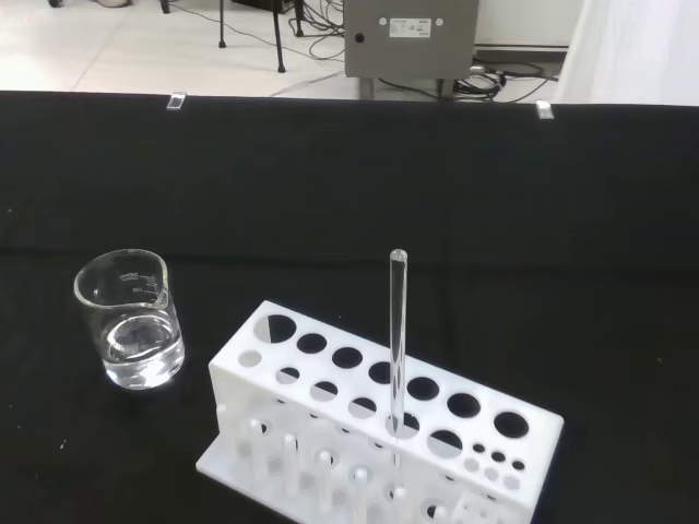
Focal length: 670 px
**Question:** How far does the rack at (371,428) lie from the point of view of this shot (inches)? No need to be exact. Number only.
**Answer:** 16

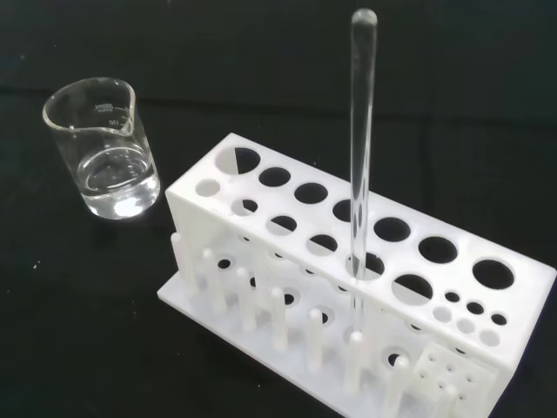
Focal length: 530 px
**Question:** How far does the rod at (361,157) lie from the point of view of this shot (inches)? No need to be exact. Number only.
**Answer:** 8

